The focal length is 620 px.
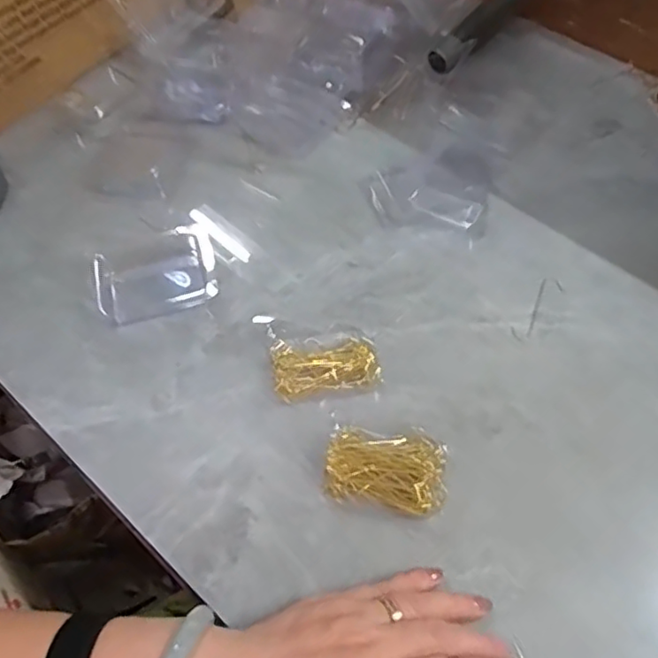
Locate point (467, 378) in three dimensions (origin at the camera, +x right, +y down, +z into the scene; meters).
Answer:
(0.097, 0.035, 0.431)

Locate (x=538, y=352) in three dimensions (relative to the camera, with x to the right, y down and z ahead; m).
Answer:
(0.149, 0.017, 0.440)

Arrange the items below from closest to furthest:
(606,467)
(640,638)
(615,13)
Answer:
1. (640,638)
2. (606,467)
3. (615,13)

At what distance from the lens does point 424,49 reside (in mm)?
594

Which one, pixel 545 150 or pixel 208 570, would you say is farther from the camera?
pixel 545 150

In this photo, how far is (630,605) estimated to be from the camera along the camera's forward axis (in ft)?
1.17

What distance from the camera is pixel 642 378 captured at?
0.42 meters

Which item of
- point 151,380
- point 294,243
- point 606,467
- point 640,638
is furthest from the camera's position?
point 294,243

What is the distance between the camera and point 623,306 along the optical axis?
0.46 meters

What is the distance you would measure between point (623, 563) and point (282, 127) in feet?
1.43

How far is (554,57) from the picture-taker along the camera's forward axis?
60.9cm

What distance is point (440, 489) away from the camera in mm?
375

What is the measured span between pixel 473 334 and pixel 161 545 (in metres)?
0.26

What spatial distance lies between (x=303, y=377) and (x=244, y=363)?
46mm

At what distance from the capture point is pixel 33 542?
26.13 inches

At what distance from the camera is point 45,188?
541 millimetres

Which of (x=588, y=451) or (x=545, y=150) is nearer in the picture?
(x=588, y=451)

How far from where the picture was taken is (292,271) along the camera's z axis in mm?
483

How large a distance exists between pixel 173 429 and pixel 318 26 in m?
0.40

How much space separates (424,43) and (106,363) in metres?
0.42

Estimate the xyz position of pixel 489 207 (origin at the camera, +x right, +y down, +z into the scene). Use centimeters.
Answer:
(13.2, -10.0, 50.7)

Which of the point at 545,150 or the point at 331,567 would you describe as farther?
the point at 545,150

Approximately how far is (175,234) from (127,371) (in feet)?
0.41
